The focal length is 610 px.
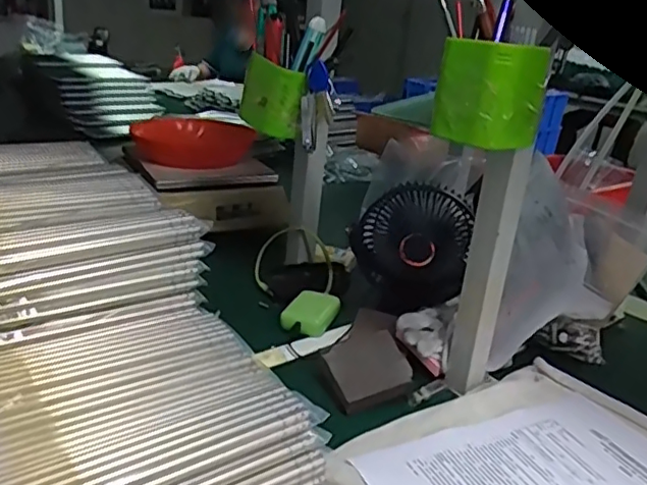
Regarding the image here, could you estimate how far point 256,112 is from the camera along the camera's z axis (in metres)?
0.735

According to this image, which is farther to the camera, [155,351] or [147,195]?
[147,195]

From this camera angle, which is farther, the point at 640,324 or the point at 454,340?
the point at 640,324

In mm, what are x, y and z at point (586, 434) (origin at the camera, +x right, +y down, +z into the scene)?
(263, 192, 608)

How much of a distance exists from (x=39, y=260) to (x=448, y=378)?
0.426 meters

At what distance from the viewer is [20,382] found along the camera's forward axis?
0.476 m

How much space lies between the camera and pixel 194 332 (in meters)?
0.557

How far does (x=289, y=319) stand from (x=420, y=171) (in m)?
0.393

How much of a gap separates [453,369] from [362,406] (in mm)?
120

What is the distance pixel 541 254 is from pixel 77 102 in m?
1.448

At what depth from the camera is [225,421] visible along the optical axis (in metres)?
0.465

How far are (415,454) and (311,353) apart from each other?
192 mm

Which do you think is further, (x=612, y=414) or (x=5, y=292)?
(x=612, y=414)

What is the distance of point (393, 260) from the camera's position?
2.581 feet

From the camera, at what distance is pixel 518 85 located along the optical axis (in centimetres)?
48.0

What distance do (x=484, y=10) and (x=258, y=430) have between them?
1.295ft

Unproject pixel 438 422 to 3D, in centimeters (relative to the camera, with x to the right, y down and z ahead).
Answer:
(11.3, 17.7, 59.7)

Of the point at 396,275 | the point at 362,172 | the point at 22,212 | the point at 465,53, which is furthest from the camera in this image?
the point at 362,172

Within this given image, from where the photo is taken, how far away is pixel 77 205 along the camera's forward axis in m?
0.602

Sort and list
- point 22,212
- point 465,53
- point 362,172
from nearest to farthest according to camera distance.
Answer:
point 465,53, point 22,212, point 362,172

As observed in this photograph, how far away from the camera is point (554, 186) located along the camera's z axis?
0.780 m

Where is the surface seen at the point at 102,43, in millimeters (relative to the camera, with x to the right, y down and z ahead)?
(-933, -841, 2562)

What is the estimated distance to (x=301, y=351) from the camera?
0.706m
